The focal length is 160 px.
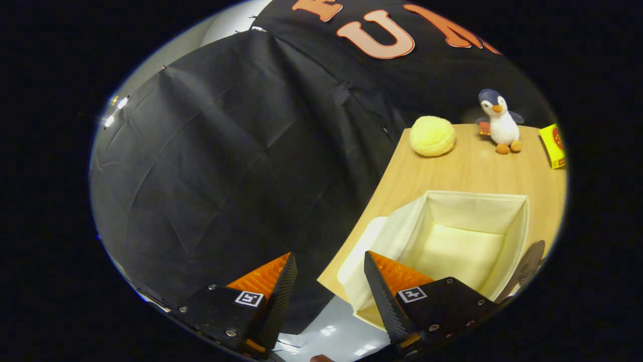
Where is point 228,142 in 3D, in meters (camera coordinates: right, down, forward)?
(-0.415, -0.217, 0.581)

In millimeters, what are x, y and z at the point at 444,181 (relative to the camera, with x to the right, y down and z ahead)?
(351, -22, 402)

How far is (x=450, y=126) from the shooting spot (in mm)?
385

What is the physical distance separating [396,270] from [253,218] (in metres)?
0.691

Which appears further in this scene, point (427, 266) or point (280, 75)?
point (280, 75)

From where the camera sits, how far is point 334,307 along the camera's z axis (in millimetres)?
1016

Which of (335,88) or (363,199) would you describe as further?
(363,199)

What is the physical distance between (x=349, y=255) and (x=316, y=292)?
2.484 feet

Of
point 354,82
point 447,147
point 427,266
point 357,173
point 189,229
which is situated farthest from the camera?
point 357,173

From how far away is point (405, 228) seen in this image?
0.253 metres

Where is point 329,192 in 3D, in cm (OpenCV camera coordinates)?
(1.4, 3.1, 93.3)

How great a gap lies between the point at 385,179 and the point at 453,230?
14.79 inches

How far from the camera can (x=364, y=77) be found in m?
0.682

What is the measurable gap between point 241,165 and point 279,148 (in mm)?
196

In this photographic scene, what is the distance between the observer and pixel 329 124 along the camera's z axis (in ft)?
2.945

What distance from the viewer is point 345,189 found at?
3.314 feet

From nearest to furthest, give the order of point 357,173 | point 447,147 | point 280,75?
1. point 447,147
2. point 280,75
3. point 357,173

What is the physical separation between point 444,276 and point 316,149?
83.2cm

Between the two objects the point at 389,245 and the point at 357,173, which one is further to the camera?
the point at 357,173

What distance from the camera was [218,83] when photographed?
0.490 m

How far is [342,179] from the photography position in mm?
993

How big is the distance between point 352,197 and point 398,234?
0.792 meters

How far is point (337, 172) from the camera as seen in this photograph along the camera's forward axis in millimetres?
967
